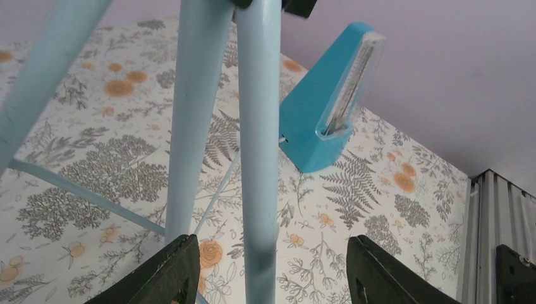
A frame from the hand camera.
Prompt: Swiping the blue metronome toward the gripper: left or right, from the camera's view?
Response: left

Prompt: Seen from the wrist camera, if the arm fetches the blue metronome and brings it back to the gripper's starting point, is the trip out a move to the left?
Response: no

